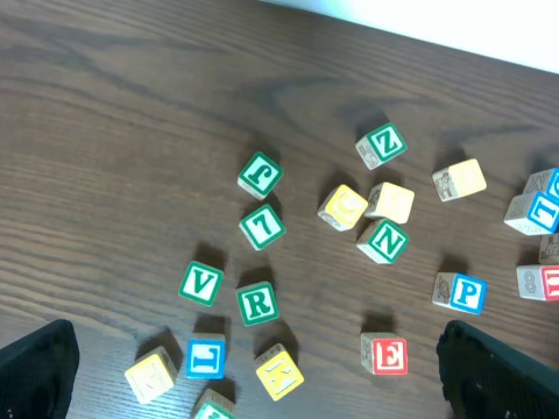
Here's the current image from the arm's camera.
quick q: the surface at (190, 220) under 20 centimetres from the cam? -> No
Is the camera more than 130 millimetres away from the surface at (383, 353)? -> Yes
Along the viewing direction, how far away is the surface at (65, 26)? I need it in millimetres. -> I'd say 359 millimetres.
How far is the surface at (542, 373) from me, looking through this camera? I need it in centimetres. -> The camera is 7.0 centimetres from the surface at (542, 373).
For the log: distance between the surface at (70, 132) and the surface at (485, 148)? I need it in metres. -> About 0.414 metres.
